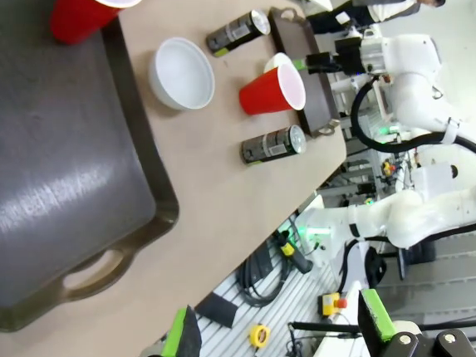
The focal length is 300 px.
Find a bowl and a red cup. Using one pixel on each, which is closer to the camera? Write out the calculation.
Bowl: at (181, 75), depth ≈ 44.7 cm
Red cup: at (277, 91), depth ≈ 52.0 cm
Comparison: 44.7 < 52.0
Closer: bowl
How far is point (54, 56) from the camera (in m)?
0.27
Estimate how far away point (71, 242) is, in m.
0.28
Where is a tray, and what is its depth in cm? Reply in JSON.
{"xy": [87, 191], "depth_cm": 30.5}
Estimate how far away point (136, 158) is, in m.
0.37
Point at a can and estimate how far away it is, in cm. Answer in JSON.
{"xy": [250, 26], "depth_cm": 46.2}
